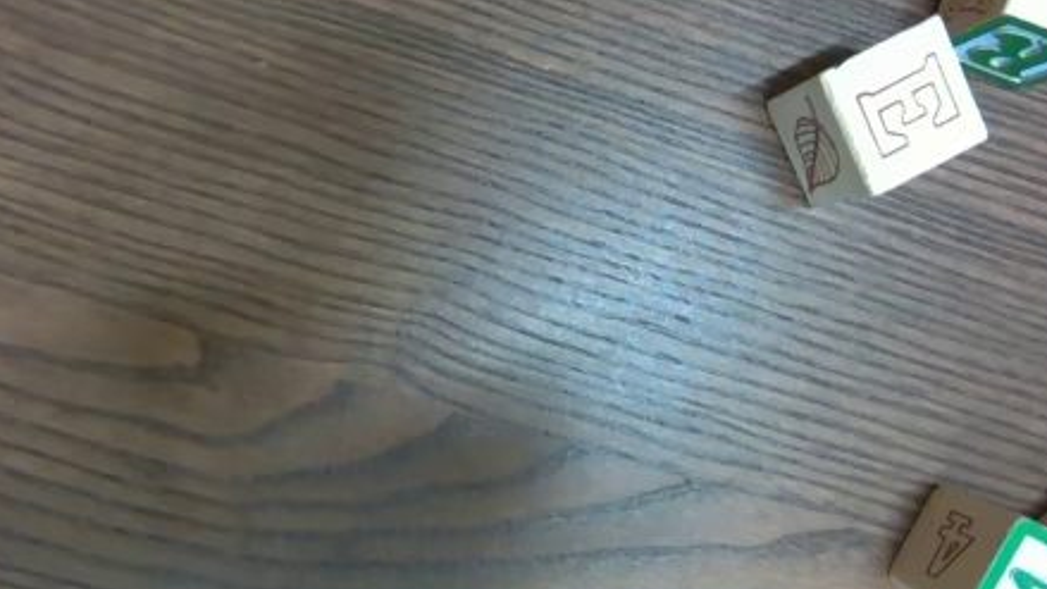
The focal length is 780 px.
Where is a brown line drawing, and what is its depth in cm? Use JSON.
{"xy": [957, 537], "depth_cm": 19.7}
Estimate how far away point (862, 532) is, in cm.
21.2
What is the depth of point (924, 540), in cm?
20.6
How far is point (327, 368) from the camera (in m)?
0.198
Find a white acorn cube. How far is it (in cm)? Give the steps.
Pixel: (878, 120)
Endpoints: (850, 61), (910, 180)
Apparent size = √((910 - 850)² + (180 - 61)²) = 133 px
Actual size ≈ 3.0 cm
Distance from the camera = focal length · actual size / apparent size = 780 · 3.0 / 133 = 17.6 cm
